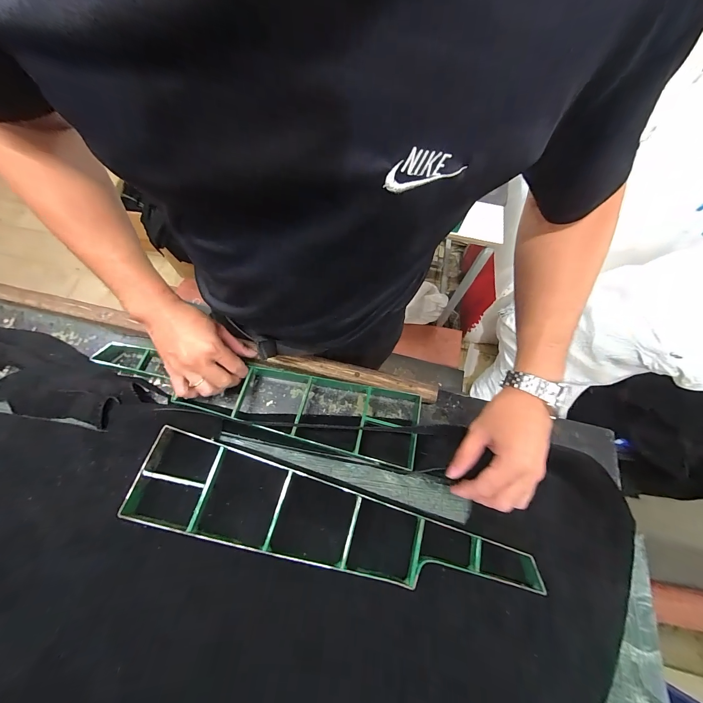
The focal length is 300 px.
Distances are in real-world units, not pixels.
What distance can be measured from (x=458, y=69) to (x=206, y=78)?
124mm

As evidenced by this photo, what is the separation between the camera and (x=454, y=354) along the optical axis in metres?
1.565

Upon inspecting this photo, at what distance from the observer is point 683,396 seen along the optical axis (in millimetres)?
1090

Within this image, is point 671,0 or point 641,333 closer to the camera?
point 671,0

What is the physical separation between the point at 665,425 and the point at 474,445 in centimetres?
127.5

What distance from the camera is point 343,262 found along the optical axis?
0.795 ft

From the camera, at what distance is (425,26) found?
0.428 feet

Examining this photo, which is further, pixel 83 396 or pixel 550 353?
pixel 83 396

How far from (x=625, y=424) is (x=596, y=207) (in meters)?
1.235

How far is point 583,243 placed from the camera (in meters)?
0.320

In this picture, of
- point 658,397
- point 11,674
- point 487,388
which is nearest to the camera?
point 11,674

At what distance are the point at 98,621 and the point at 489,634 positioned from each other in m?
0.435

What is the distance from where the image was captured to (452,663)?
325 millimetres

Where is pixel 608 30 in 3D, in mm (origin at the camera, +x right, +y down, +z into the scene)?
(125, -156, 145)

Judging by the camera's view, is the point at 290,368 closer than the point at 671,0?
No

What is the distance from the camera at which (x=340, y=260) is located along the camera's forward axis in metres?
0.240

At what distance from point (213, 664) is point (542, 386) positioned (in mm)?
460

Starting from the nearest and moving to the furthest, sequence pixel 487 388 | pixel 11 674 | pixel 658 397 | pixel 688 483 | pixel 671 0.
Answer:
pixel 671 0
pixel 11 674
pixel 688 483
pixel 658 397
pixel 487 388

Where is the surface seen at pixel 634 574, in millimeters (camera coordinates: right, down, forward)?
(345, 273, 366)

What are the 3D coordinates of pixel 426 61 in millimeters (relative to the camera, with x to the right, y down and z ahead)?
(35, -135, 139)

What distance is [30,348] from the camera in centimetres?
47.0

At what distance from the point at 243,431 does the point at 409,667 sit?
33.5 cm

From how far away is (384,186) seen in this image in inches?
7.03
